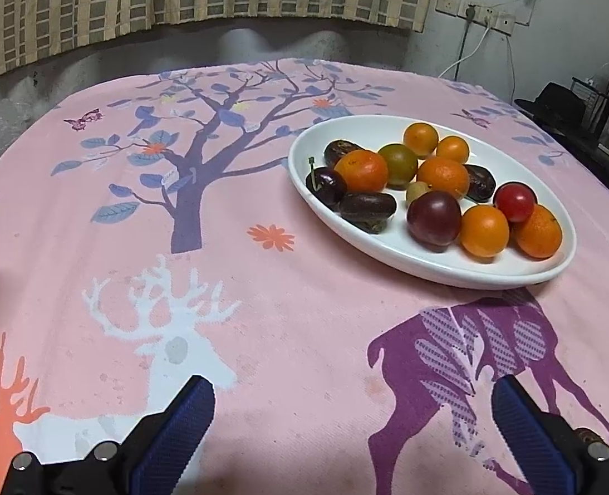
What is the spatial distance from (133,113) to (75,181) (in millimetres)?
166

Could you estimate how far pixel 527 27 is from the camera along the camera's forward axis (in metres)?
0.92

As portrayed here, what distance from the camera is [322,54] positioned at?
98.9 cm

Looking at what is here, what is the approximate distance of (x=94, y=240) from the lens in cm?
22.9

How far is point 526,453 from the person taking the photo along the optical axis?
0.224 ft

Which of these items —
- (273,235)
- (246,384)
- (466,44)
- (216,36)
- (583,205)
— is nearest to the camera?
(246,384)

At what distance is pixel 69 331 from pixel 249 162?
0.705 ft

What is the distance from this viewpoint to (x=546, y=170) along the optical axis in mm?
369

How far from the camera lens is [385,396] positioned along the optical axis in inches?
6.20

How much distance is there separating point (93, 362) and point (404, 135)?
0.34 metres

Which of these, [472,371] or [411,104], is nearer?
[472,371]

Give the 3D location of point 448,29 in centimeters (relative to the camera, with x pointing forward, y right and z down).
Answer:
(95.2, 46.7, -78.7)

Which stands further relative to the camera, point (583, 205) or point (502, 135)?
point (502, 135)

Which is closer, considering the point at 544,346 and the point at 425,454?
the point at 425,454

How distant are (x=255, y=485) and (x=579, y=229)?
377mm

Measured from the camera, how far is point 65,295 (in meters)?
0.19

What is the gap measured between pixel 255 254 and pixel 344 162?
0.10 metres

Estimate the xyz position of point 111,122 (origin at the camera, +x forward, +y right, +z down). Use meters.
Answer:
(0.393, -0.266, -0.174)

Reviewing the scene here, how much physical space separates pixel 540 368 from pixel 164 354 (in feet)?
0.73

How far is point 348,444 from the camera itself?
0.454ft

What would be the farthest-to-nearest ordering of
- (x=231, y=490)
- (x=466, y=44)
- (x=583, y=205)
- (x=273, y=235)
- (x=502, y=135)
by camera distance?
(x=466, y=44) → (x=502, y=135) → (x=583, y=205) → (x=273, y=235) → (x=231, y=490)

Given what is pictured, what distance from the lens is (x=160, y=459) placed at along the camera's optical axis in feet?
0.23

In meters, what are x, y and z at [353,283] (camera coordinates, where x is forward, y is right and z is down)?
(0.209, 0.030, 0.022)
